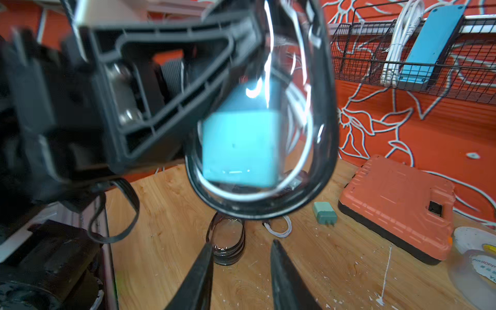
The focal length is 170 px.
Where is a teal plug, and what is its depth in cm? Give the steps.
Location: (326, 216)
Edges: (314, 212), (335, 213)
Apparent size = sqrt((335 - 314)^2 + (213 - 212)^2) = 21 px
Real size ≈ 4.9 cm
Depth = focal length * real size / apparent size = 170 * 4.9 / 21 = 39.7 cm
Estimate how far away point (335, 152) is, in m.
0.077
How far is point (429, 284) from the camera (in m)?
0.311
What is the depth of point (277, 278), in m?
0.078
